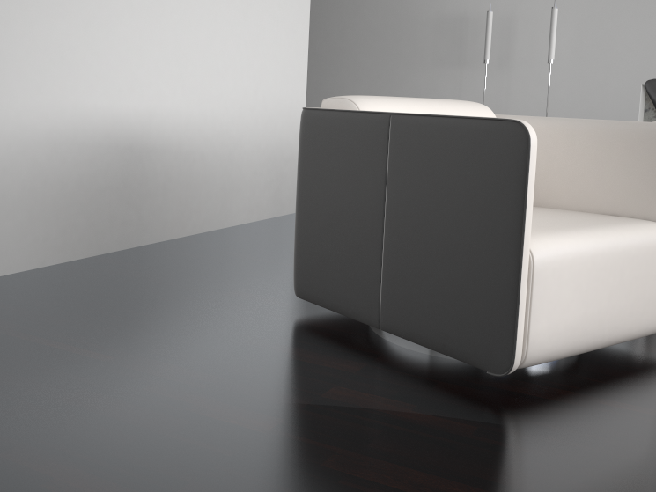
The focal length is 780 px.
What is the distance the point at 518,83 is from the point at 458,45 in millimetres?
518

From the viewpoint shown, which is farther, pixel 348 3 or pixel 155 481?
pixel 348 3

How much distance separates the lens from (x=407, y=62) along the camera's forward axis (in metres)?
5.78

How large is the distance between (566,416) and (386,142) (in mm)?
824

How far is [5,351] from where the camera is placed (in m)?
2.01

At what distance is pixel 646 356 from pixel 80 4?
7.67 feet

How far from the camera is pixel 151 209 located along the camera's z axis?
349 centimetres

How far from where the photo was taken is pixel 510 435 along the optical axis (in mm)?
1695

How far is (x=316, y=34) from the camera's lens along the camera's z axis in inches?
239

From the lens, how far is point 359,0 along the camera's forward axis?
5.88 meters

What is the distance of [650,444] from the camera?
170 centimetres

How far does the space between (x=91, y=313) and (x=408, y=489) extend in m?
1.31

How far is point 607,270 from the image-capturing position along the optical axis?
204 cm

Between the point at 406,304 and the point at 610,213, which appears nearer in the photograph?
the point at 406,304

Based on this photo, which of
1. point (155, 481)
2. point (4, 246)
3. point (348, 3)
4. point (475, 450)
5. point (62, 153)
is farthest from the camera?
point (348, 3)

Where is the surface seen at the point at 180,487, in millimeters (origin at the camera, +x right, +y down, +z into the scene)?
(-259, 421, 1390)

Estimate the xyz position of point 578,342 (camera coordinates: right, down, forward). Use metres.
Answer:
(0.63, 0.24, 2.01)

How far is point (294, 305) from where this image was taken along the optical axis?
261 centimetres

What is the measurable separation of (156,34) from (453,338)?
82.0 inches

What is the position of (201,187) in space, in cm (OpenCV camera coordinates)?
(-63, -29, 380)

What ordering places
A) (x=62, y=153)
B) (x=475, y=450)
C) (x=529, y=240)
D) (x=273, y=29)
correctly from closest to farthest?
1. (x=475, y=450)
2. (x=529, y=240)
3. (x=62, y=153)
4. (x=273, y=29)

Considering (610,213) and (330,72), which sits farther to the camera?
(330,72)

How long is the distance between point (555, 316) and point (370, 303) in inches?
20.7
